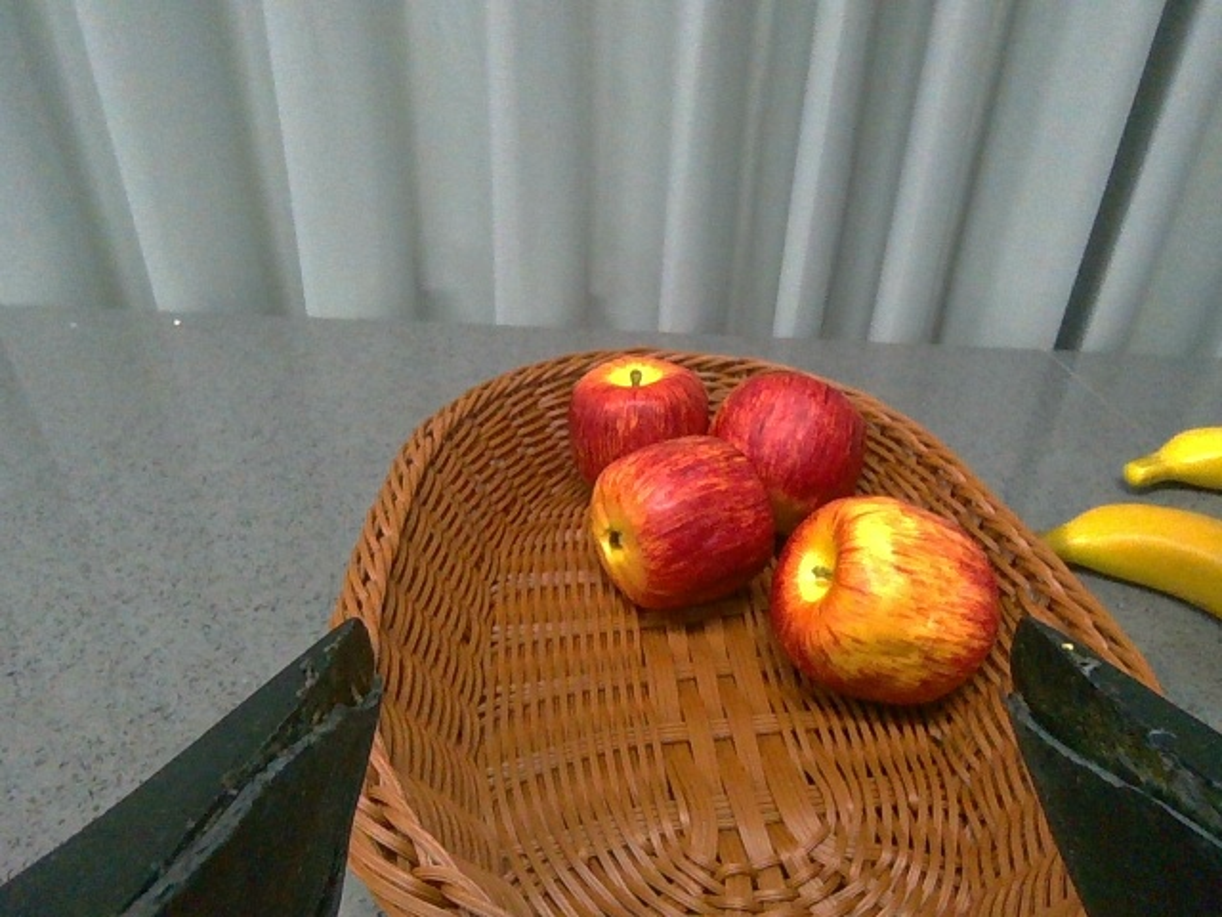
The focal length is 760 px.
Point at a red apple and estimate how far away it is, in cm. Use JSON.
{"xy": [884, 610], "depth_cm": 23.3}
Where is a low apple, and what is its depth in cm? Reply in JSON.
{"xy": [634, 402], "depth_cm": 33.7}
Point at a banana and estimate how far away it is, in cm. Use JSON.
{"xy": [1165, 549], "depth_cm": 34.4}
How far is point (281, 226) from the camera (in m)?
0.644
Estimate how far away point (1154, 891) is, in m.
0.077
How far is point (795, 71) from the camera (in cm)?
56.4
